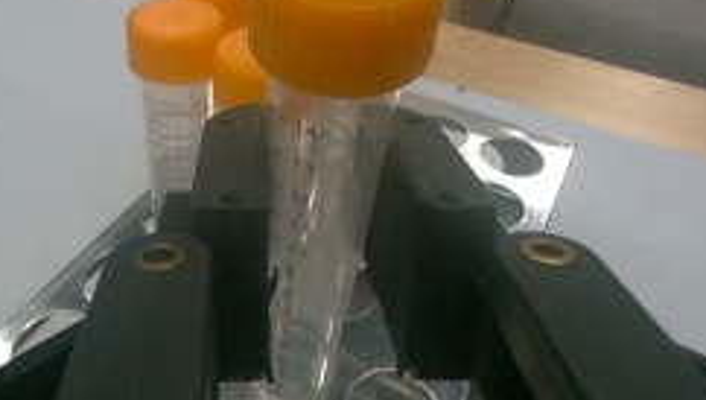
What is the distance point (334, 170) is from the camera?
80 mm

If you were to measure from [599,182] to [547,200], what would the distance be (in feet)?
0.434

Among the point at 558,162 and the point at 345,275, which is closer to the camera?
the point at 345,275

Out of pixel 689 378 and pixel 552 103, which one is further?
pixel 552 103

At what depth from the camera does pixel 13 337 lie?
0.129 m

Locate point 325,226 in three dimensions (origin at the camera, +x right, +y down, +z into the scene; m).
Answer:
(-0.004, 0.004, 0.088)

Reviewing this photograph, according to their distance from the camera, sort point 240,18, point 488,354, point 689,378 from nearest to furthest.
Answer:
point 689,378 → point 488,354 → point 240,18

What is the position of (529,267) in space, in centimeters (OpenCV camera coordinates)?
(1.9, 0.7, 7.4)

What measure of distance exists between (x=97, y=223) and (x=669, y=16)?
1.952m

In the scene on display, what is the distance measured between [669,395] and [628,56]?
178.9cm

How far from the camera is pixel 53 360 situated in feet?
0.228

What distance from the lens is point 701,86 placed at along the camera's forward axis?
5.263 feet

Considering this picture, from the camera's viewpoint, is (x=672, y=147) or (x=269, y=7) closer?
(x=269, y=7)

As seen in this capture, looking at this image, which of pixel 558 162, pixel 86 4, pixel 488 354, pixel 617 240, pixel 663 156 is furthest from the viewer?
pixel 86 4

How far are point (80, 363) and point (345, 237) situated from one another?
1.69 inches

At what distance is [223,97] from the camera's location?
125 millimetres

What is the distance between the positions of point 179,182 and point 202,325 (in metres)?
0.092

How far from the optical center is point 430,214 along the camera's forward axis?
0.078 metres

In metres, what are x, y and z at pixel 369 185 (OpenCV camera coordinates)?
(0.002, -0.002, 0.085)

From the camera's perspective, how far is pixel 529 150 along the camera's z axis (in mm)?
200

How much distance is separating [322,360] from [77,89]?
27.1cm

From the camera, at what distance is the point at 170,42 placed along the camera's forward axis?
12.6 centimetres

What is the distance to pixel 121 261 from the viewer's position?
0.071m
